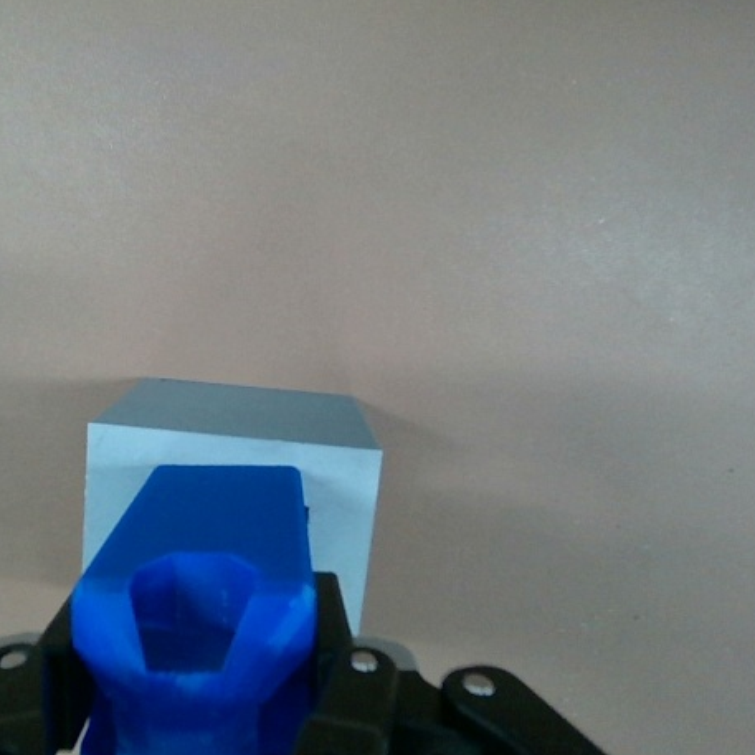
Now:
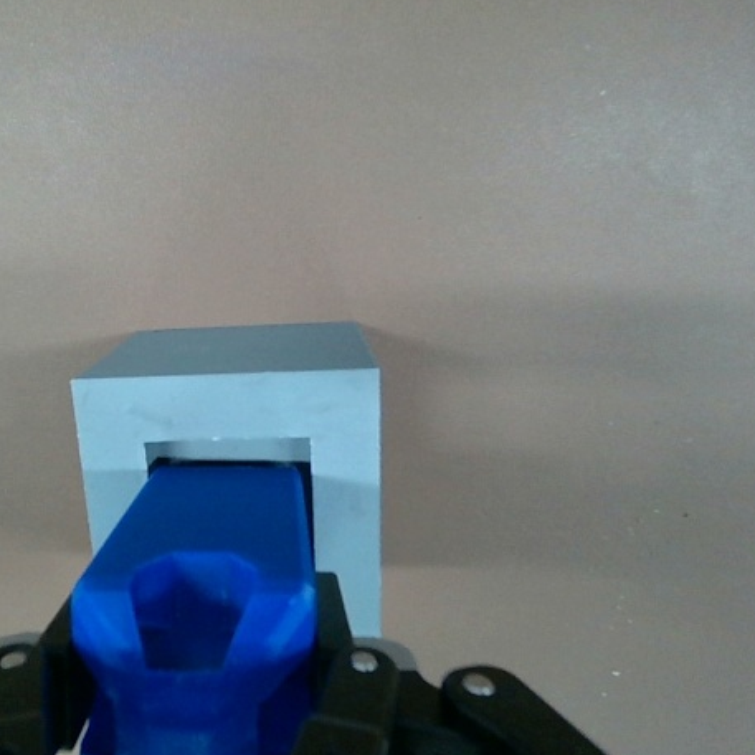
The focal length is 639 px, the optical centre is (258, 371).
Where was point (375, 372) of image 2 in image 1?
[378, 454]
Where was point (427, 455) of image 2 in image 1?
[403, 531]
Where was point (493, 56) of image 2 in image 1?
[508, 174]
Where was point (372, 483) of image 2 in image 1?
[361, 557]
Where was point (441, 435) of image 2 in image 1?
[419, 514]
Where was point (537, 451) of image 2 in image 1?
[507, 541]
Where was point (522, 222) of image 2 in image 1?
[518, 325]
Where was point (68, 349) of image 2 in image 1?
[72, 385]
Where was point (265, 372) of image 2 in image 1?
[274, 440]
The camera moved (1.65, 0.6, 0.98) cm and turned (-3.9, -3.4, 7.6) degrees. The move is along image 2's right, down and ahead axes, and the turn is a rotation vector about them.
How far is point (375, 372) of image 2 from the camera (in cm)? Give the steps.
Same point in image 1: (378, 454)
Lens distortion: small
Without the rotation = (378, 454) rotated by (3.9, 3.4, -7.6) degrees = (424, 392)
Shift in x = 424 - 375 = 49 px
Pixels from centre = 424 - 258 = 166 px
Depth = (focal length × move right - pixels from centre × move ahead) / shift = (639 × 1.65 - 166 × 0.98) / 49 = (1054.35 - 162.68) / 49 = 891.67 / 49 = 18.2 cm
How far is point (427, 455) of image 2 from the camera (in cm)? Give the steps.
Same point in image 1: (403, 531)
Lens distortion: small
Without the rotation = (403, 531) rotated by (3.9, 3.4, -7.6) degrees = (458, 465)
Shift in x = 458 - 427 = 31 px
Pixels from centre = 458 - 258 = 200 px
Depth = (focal length × move right - pixels from centre × move ahead) / shift = (639 × 1.65 - 200 × 0.98) / 31 = (1054.35 - 196) / 31 = 858.35 / 31 = 27.7 cm
